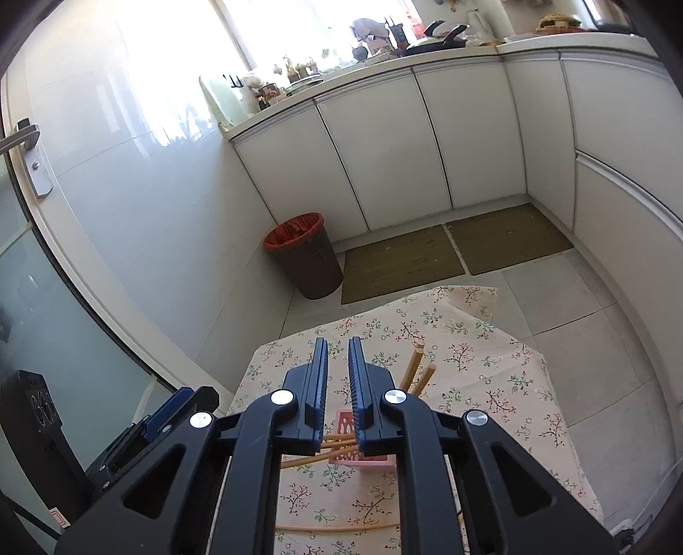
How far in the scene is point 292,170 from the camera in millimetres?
1049

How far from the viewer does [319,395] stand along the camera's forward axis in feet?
0.279

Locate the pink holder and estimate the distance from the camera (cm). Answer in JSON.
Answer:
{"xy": [344, 423], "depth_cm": 31.2}

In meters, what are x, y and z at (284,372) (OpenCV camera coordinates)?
(-0.113, 0.194, 0.533)

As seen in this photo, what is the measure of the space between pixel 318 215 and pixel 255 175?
1.180 ft

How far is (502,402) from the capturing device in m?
0.310

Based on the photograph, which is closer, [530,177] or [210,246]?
[210,246]

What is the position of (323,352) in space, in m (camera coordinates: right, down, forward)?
(-0.006, 0.031, 0.112)

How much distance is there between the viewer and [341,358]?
1.646 ft

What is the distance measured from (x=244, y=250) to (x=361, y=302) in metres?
0.490

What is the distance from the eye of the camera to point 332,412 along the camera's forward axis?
0.422 meters

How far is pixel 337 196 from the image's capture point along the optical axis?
1.112 m

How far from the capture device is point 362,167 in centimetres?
101.6

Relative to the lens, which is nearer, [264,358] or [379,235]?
[264,358]

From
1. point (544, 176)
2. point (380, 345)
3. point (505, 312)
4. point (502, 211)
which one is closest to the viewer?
point (380, 345)

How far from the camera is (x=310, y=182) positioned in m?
1.079

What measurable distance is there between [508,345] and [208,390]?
0.444 m

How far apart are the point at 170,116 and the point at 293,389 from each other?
979mm
